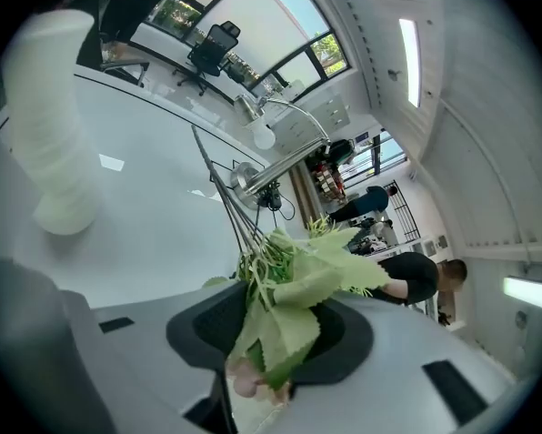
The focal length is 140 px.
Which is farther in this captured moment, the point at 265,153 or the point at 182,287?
the point at 265,153

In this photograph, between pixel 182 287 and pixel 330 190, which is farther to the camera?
pixel 330 190

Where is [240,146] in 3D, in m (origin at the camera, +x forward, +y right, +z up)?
(0.444, -0.108, 0.247)

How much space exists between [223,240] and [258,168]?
316mm

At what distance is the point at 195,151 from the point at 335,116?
3.308 m

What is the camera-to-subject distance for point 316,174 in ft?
12.609

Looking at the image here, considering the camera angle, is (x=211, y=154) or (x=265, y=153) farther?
(x=265, y=153)

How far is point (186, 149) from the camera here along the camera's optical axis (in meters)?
0.269

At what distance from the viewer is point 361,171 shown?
525.6 cm

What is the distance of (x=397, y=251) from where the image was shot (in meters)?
1.605

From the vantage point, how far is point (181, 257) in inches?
7.66

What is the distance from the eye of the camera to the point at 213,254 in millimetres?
242

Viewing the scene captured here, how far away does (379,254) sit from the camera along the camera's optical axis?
1774 millimetres

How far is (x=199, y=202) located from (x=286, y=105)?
25.8 cm

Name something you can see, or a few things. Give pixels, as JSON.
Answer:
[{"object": "vase", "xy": [48, 123]}]

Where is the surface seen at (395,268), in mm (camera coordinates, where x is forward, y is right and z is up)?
(631, 755, -319)

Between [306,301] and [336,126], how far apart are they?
3.661 meters

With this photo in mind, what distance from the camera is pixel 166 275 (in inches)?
6.58
